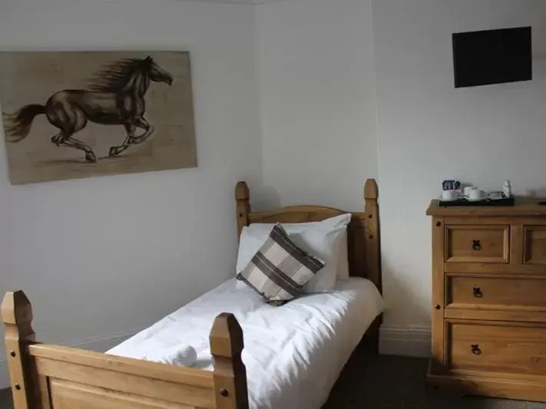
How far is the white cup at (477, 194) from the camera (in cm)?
306.6
